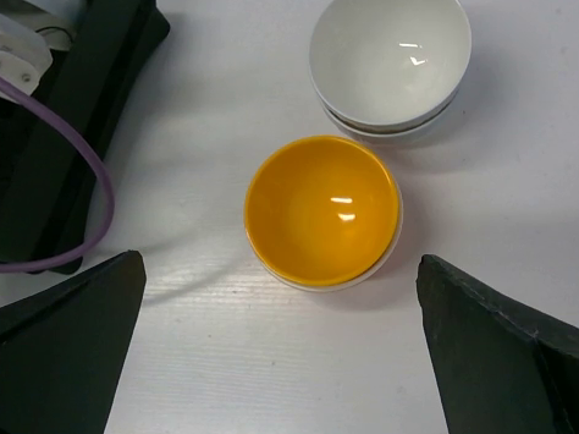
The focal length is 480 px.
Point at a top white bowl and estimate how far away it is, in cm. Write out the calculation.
Pixel: (391, 42)
Endpoints: (310, 54), (469, 54)
Apparent span = 469 − 310 = 159 px
True span ≈ 11.2 cm
Depth = focal length × true span ÷ apparent span = 480 × 11.2 ÷ 159 = 33.8 cm
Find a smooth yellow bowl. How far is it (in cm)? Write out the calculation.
Pixel: (321, 208)
Endpoints: (266, 265), (375, 156)
Apparent span = √((375 − 266)² + (265 − 156)²) = 154 px
True span ≈ 11.0 cm
Depth = focal length × true span ÷ apparent span = 480 × 11.0 ÷ 154 = 34.3 cm
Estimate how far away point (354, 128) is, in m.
0.36
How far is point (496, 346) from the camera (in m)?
0.09
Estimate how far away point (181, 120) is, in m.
0.48
